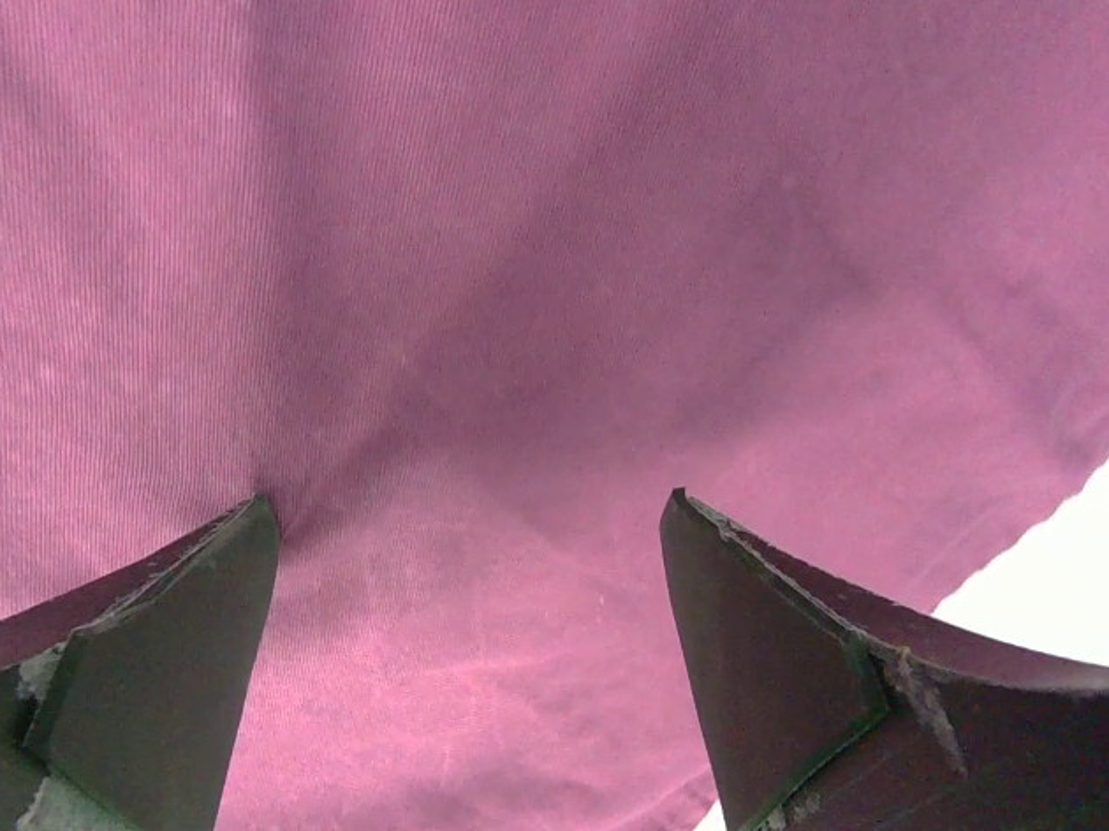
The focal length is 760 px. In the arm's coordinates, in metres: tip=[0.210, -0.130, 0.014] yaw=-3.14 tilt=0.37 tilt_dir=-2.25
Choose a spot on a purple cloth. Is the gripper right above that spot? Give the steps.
Purple cloth: at (453, 268)
Spot straight below the gripper: (453, 479)
Error right in the image: about 0.000 m
Error up in the image: about 0.046 m
Image right, in the arm's axes = (cos(yaw), sin(yaw)) = (cos(-3.14), sin(-3.14)) = (-1.000, -0.002)
Image up, in the arm's axes = (-sin(yaw), cos(yaw)) = (0.002, -1.000)
Move = error right * image right + error up * image up = 0.000 * (-1.000, -0.002) + 0.046 * (0.002, -1.000) = (0.000, -0.046) m
Goal = tip + move = (0.210, -0.130) + (0.000, -0.046) = (0.210, -0.176) m
Length of the move = sqrt(0.000^2 + (-0.046)^2) = 0.046 m
Lined up (within 0.02 m)? 0.046 >= 0.02, so no
